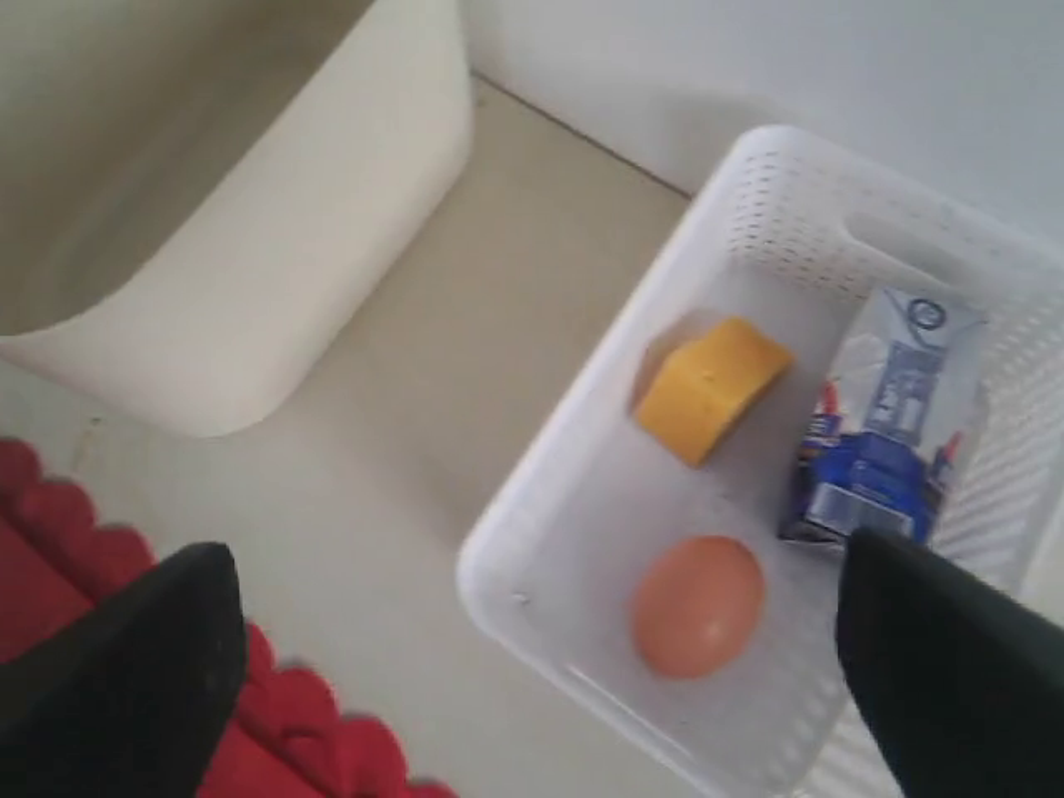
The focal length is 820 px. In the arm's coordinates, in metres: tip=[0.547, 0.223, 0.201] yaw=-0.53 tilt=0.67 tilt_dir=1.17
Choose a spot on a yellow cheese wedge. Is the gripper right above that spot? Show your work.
Yellow cheese wedge: pixel (707, 383)
Spot straight below the gripper: (575, 616)
Error right in the image ≈ 0.052 m
Error up in the image ≈ 0.085 m
Image right, in the arm's axes = (cos(yaw), sin(yaw)) = (cos(-0.53), sin(-0.53)) = (0.863, -0.506)
Image up, in the arm's axes = (-sin(yaw), cos(yaw)) = (0.506, 0.863)
Move = error right × image right + error up × image up = 0.052 × (0.863, -0.506) + 0.085 × (0.506, 0.863) = (0.088, 0.047) m
Goal = tip + move = (0.547, 0.223) + (0.088, 0.047) = (0.635, 0.270) m
Length of the move = √(0.088² + 0.047²) = 0.100 m
Lined up (within 0.02 m)? 0.100 ≥ 0.02, so no
